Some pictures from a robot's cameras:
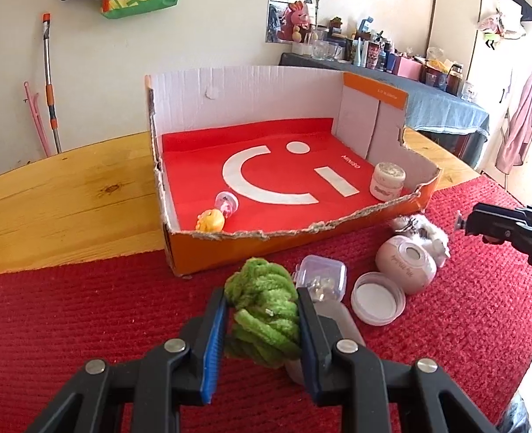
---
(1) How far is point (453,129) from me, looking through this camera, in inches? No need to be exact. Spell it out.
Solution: forty inches
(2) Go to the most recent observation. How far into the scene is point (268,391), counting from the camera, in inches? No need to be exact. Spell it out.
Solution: five inches
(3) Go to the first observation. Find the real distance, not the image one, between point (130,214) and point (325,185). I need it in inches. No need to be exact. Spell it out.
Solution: eight inches
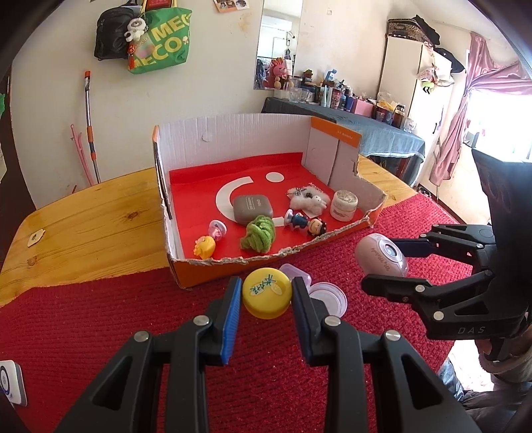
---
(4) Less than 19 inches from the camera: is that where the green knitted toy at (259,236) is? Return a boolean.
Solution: true
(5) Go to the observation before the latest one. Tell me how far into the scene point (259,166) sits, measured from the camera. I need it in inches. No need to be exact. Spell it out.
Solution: twelve inches
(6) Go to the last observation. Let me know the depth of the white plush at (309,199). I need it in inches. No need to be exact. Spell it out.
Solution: eleven inches
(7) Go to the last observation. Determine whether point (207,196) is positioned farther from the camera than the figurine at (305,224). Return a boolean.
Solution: true
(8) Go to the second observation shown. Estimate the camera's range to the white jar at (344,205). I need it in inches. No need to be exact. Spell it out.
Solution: ten inches
